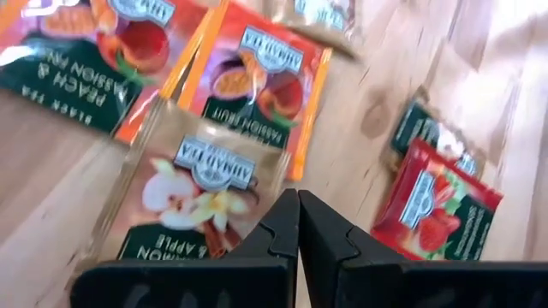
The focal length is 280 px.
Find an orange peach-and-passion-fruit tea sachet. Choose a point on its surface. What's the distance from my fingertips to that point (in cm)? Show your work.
Where the fingertips would meet: at (301, 204), depth: about 11.0 cm
Orange peach-and-passion-fruit tea sachet: at (255, 79), depth: about 13.3 cm
Forward = object depth - fingertip depth = 13.3 - 11.0 = 2.3 cm
Right of the fingertips: about -2.0 cm
Down from the fingertips: about -5.6 cm
Total distance = sqrt(forward^2 + right^2 + down^2) = sqrt(2.3^2 + (-2.0)^2 + (-5.6)^2) = 6.4 cm
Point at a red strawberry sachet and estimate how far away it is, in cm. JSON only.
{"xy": [434, 217], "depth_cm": 16.1}
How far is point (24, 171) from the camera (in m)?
0.097
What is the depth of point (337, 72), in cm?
16.2
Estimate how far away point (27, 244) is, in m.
0.094
